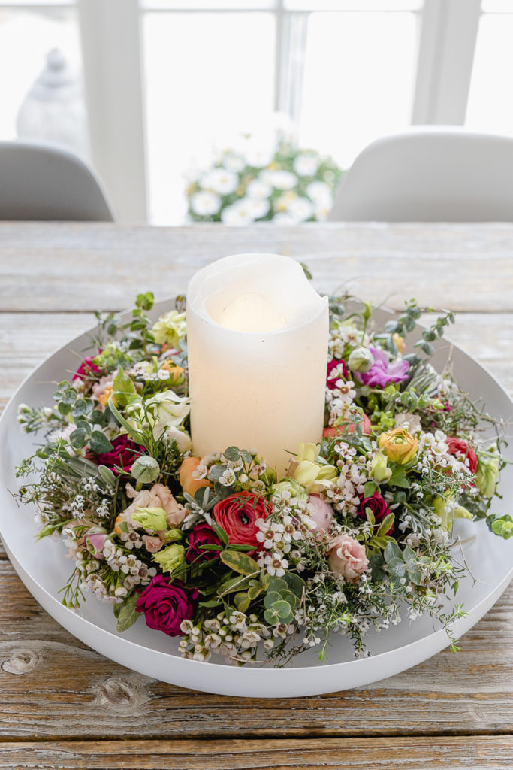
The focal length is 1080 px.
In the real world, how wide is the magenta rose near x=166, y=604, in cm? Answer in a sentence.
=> For the magenta rose near x=166, y=604, the width is 3.4 cm.
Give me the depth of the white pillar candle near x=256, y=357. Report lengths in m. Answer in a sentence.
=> Along the camera's viewing axis, the white pillar candle near x=256, y=357 is 0.694 m out.
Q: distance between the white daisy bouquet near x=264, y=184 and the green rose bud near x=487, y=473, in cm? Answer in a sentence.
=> The distance of the white daisy bouquet near x=264, y=184 from the green rose bud near x=487, y=473 is about 154.9 cm.
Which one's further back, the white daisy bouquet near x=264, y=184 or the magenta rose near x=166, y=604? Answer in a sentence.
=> As for the white daisy bouquet near x=264, y=184 and the magenta rose near x=166, y=604, the farther away is the white daisy bouquet.
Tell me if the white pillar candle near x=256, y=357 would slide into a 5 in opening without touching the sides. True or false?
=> True
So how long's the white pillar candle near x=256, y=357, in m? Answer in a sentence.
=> The actual length of the white pillar candle near x=256, y=357 is close to 0.137 m.
